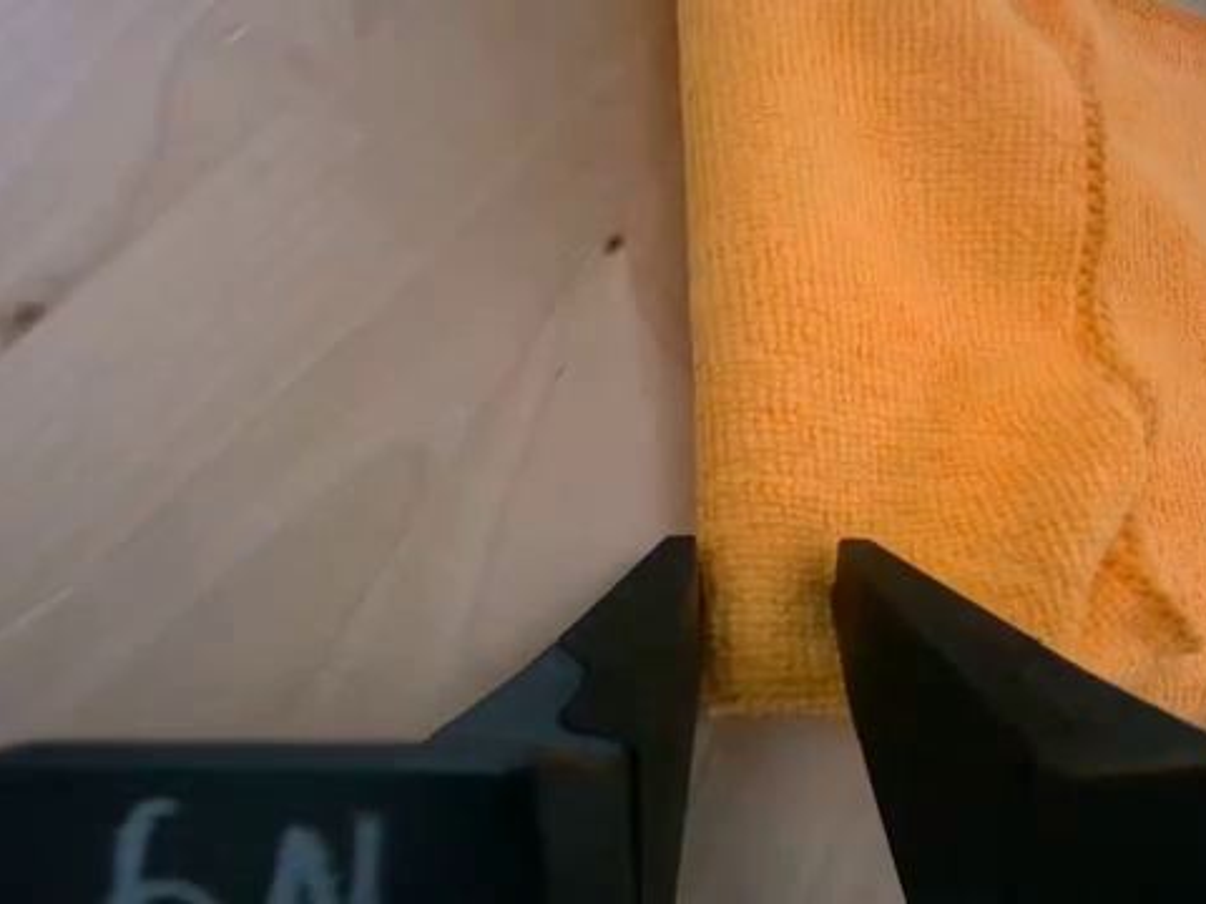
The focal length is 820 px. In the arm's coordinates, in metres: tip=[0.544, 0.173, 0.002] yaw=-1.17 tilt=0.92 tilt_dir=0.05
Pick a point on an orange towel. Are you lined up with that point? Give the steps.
Orange towel: at (1006, 327)
Where the gripper would land if it went straight down: (755, 597)
Gap right in the image ≈ 0.052 m
Gap up in the image ≈ 0.056 m
Image right, in the arm's axes = (cos(yaw), sin(yaw)) = (cos(-1.17), sin(-1.17)) = (0.390, -0.921)
Image up, in the arm's axes = (-sin(yaw), cos(yaw)) = (0.921, 0.390)
Move = gap right × image right + gap up × image up = 0.052 × (0.390, -0.921) + 0.056 × (0.921, 0.390) = (0.072, -0.026) m
Target = tip + move = (0.544, 0.173) + (0.072, -0.026) = (0.616, 0.147) m
Length of the move = √(0.072² + (-0.026)²) = 0.077 m
Lined up (within 0.02 m)? 0.077 ≥ 0.02, so no
